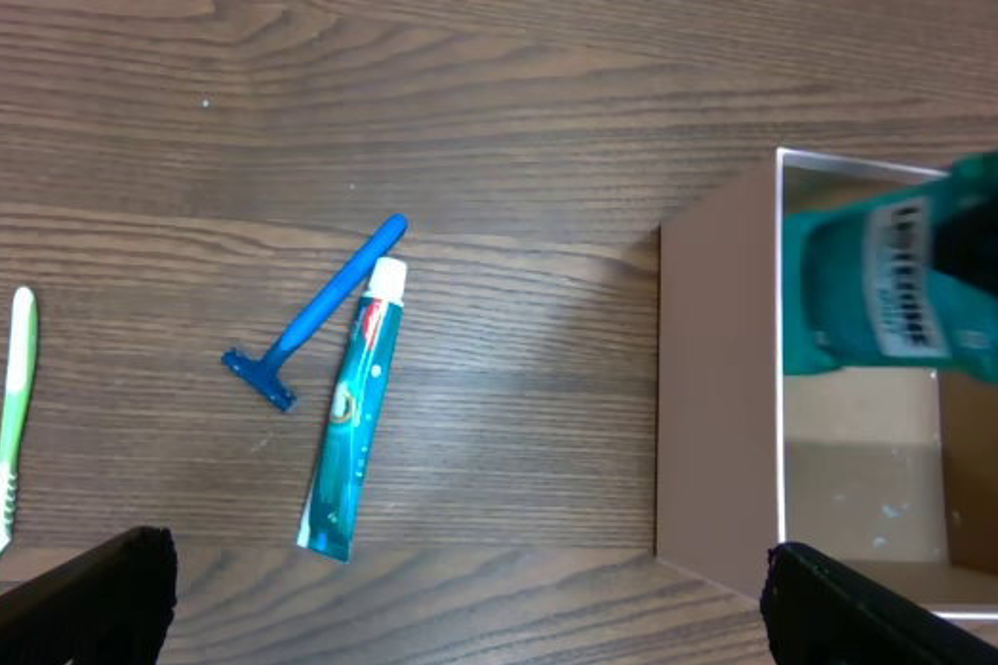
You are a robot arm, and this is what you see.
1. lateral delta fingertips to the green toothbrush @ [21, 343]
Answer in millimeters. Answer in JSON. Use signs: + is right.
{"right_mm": -206}
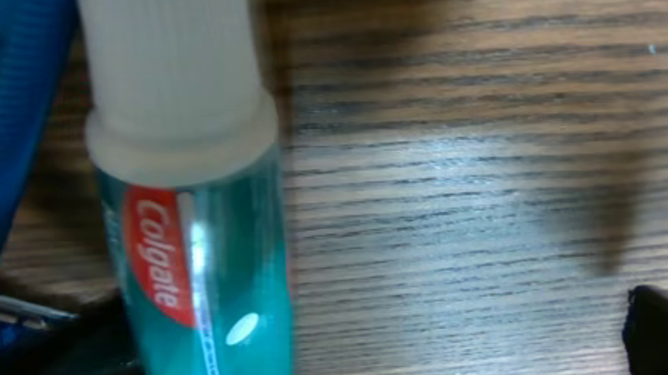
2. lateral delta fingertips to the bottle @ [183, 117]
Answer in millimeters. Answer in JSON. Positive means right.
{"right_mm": -22}
